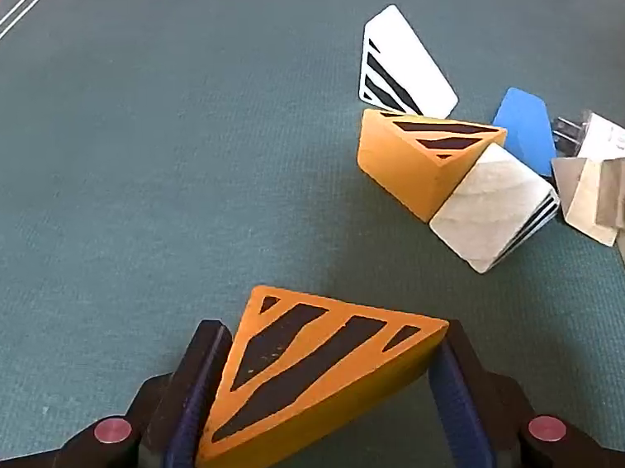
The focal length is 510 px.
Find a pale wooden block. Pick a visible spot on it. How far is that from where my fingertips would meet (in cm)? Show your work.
Where the fingertips would meet: at (333, 330), depth ≈ 13.1 cm
Pale wooden block: at (503, 201), depth ≈ 17.8 cm
Ahead = object depth - fingertip depth = 17.8 - 13.1 = 4.7 cm
Right of the fingertips ≈ 6.2 cm
Down from the fingertips ≈ -3.3 cm
Total distance = sqrt(ahead^2 + right^2 + down^2) = sqrt(4.7^2 + 6.2^2 + (-3.3)^2) = 8.5 cm
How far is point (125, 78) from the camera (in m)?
0.26
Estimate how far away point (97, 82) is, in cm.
25.2
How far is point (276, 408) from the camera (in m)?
0.09
